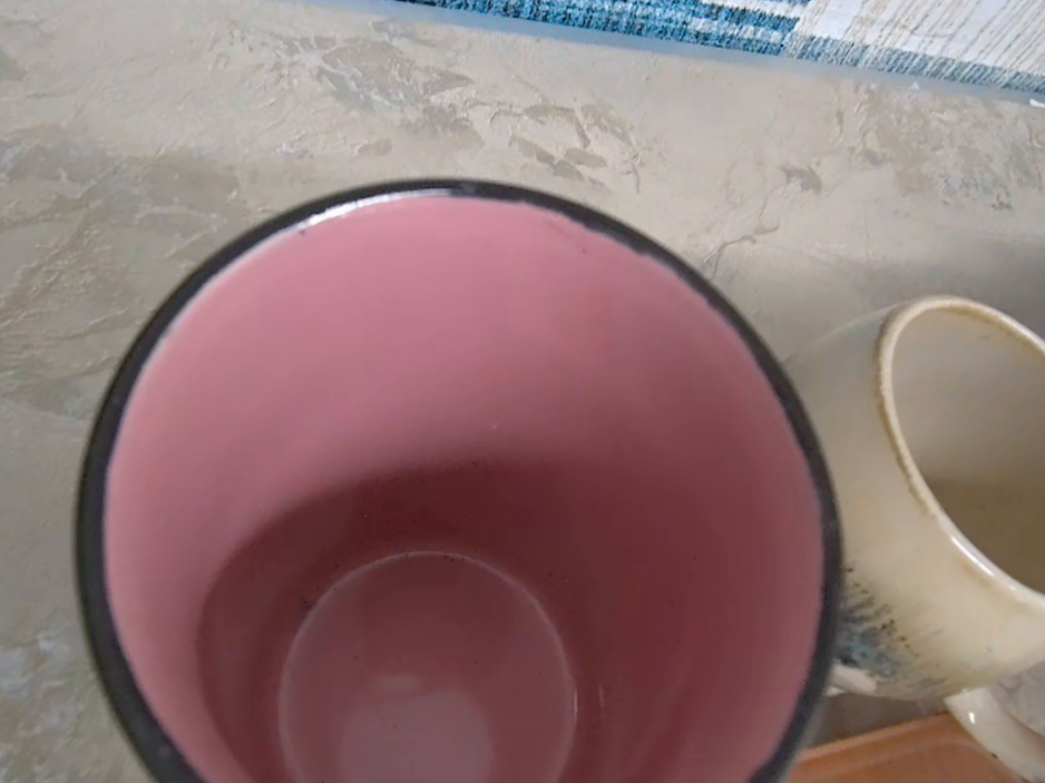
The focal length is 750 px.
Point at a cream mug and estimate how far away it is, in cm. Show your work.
Position in the image: (1023, 429)
Opposite edges: (936, 298), (1020, 774)
Span in the image = √((1020 − 936)² + (774 − 298)²) = 483 px
Actual span ≈ 13.0 cm
Distance = focal length × actual span / span in the image = 750 × 13.0 / 483 = 20.2 cm
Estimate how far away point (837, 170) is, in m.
0.368
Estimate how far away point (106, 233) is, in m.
0.229
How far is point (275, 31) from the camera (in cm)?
28.5
